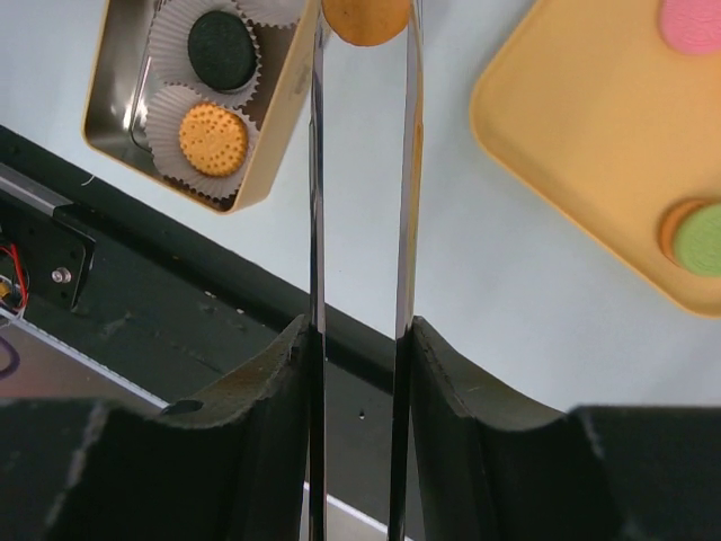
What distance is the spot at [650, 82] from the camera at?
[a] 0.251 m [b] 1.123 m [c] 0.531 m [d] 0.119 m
a
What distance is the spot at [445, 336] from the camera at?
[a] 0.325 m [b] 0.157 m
a
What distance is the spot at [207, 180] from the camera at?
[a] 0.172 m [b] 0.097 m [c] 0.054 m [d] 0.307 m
d
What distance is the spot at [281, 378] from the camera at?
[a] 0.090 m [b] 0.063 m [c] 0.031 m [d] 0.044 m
a
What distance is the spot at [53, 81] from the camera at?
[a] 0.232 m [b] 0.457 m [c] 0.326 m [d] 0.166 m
c
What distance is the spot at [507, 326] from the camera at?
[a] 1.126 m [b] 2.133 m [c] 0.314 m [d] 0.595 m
c
